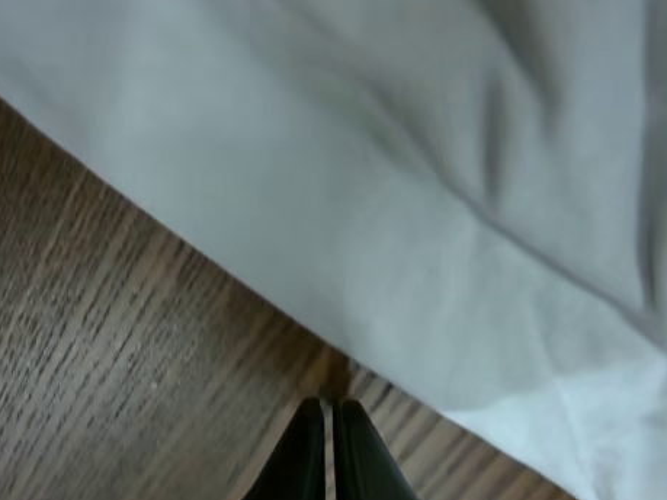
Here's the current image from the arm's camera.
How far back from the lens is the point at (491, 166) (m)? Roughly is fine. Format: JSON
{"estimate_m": 0.09}
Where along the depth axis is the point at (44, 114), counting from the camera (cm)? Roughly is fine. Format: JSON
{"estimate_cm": 8}
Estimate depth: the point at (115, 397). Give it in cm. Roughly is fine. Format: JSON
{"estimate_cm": 10}
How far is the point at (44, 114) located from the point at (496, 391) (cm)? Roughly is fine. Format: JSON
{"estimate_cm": 10}
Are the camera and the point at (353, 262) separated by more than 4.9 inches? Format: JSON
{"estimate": false}
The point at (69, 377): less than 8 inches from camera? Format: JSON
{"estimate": true}
